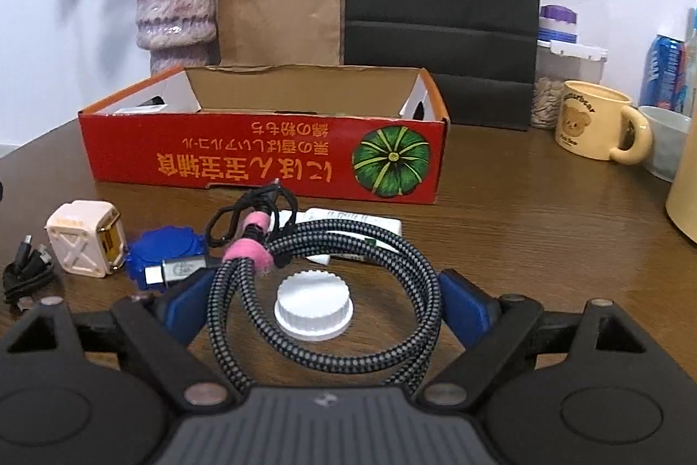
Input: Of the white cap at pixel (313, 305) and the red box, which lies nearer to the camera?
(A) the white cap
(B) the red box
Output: (A)
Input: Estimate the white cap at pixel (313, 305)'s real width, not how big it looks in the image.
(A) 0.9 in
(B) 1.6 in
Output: (B)
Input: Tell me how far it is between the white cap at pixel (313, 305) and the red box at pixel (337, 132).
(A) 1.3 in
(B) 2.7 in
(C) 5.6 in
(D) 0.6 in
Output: (C)
